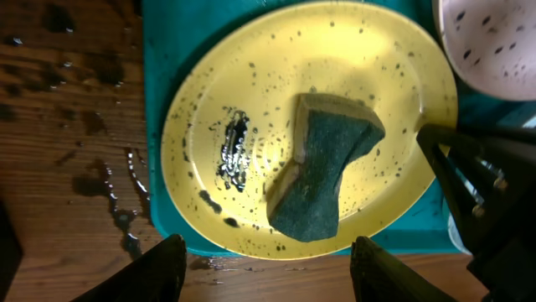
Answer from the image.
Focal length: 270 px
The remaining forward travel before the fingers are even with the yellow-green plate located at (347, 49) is 3.5 inches.
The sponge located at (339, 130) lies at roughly 5.8 inches from the camera.
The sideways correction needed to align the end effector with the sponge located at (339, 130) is 1.5 inches right.
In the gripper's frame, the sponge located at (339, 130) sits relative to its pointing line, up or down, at 0.7 inches up.
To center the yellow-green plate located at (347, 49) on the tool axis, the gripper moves 1.7 inches right and 2.2 inches up.
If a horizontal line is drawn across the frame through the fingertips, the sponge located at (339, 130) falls above it.
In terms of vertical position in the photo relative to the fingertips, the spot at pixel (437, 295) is further down.
